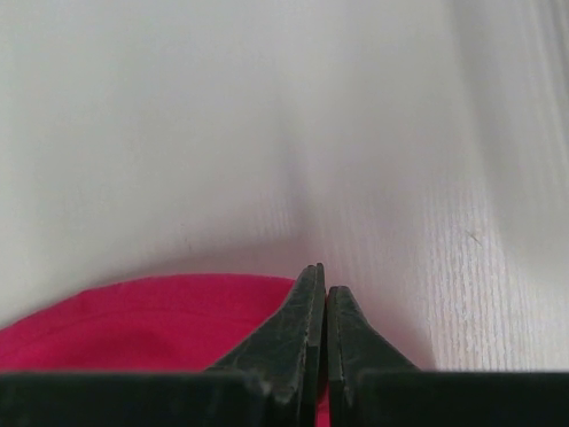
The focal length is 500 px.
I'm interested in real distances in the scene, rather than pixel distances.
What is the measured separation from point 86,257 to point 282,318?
165 mm

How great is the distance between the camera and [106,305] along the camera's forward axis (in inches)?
9.29

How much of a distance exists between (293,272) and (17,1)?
179 mm

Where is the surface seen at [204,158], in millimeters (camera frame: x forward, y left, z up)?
(238, 36, 25)

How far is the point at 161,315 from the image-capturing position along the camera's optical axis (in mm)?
231

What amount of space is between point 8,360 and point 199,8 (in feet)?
0.612

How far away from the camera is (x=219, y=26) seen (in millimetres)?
235

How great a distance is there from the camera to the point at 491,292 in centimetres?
22.2

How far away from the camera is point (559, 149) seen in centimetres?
21.7

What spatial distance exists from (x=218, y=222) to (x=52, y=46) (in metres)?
0.112

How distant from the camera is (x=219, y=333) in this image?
0.226 meters

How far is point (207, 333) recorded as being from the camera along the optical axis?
228 millimetres

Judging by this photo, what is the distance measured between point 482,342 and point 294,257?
0.321 feet

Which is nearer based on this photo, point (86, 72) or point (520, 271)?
point (520, 271)

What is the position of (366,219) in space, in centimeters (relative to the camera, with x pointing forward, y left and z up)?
(22.9, -3.9, -0.3)

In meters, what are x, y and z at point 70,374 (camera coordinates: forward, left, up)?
(0.036, 0.015, -0.011)

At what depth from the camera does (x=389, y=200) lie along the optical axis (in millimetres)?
227

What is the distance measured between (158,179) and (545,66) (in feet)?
0.609

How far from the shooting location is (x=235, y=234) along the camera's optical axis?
0.237m
